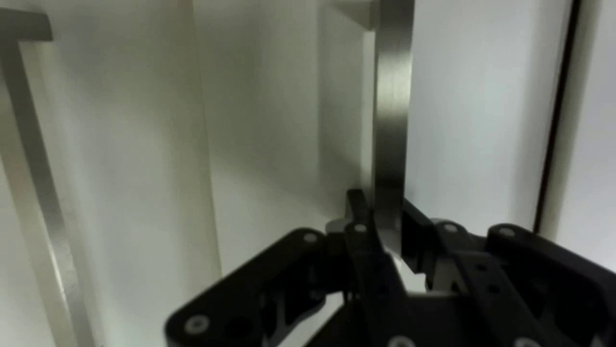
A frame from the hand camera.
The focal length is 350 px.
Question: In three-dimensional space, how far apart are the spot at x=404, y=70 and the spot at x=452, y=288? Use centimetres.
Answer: Roughly 8.5 centimetres.

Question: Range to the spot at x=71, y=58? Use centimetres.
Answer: The depth is 18.7 centimetres.

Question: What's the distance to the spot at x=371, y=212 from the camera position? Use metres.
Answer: 0.143 metres, roughly.

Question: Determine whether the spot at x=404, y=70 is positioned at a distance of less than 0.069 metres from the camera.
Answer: No

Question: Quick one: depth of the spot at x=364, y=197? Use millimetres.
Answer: 157 millimetres or so.

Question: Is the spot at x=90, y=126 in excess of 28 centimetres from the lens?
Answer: No

